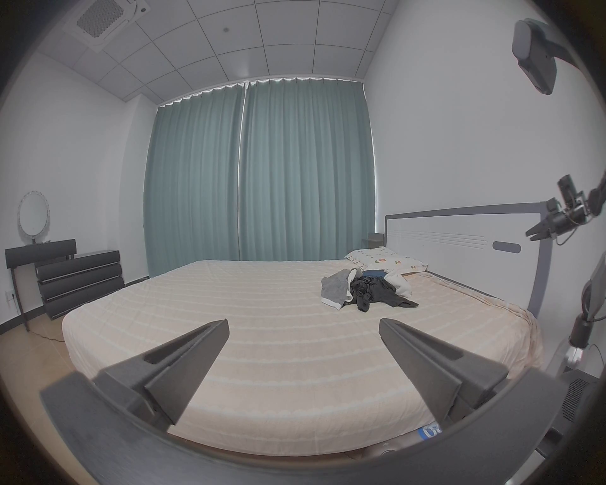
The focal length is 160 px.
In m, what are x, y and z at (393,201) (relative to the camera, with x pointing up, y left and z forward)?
(0.406, -0.916, 1.491)

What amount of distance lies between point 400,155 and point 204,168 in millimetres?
2279

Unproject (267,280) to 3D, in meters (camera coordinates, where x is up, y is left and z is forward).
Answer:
(-0.249, 0.228, 1.045)

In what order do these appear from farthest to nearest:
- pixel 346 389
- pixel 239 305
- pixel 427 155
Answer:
pixel 427 155 → pixel 239 305 → pixel 346 389

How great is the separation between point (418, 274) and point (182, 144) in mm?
3111

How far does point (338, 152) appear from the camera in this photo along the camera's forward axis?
1.873 meters

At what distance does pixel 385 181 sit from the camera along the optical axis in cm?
164.0

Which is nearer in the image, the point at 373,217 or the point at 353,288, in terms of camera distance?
the point at 353,288

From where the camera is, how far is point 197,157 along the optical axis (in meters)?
1.829

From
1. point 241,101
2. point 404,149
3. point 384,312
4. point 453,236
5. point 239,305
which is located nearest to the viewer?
point 384,312

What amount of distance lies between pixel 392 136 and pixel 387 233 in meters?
1.014

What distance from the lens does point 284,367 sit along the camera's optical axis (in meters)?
0.354

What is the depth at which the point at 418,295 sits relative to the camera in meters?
0.710

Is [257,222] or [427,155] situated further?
[257,222]

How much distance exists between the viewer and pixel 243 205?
1915mm

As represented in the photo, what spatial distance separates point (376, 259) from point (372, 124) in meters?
1.796

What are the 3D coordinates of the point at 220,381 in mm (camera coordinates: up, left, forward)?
(-325, 191, 285)

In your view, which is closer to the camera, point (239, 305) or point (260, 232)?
point (239, 305)

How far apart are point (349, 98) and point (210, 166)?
2.111 meters

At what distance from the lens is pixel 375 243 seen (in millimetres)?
1776

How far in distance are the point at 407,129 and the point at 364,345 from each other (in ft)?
5.373

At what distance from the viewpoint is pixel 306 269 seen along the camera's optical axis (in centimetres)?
133.8

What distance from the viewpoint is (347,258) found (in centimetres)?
163.4
